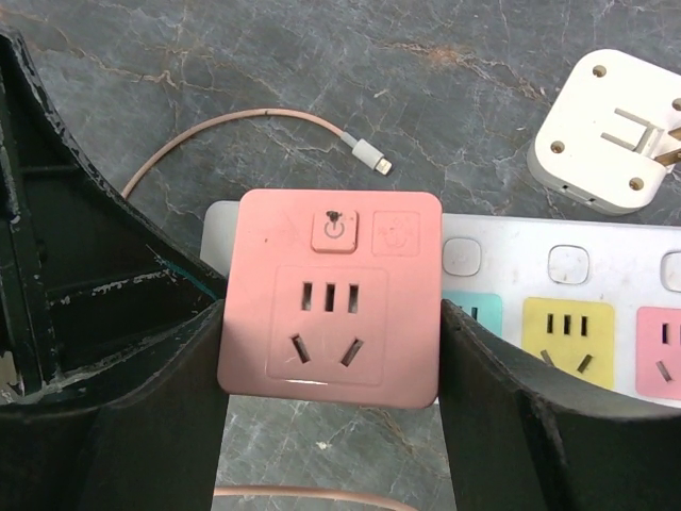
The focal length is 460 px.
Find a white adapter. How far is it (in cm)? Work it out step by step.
Location: (614, 133)
Endpoints: (584, 202), (657, 66)
Apparent size = sqrt((657 - 584)^2 + (202 - 66)^2) = 154 px
Physical size: about 6.7 cm
Distance = focal length * physical size / apparent size = 460 * 6.7 / 154 = 20.0 cm
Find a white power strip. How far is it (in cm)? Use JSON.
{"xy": [633, 266], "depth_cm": 17.8}
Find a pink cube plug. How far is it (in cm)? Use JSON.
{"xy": [332, 297], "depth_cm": 12.4}
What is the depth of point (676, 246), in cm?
17.6
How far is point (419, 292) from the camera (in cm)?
12.0
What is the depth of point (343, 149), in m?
0.233
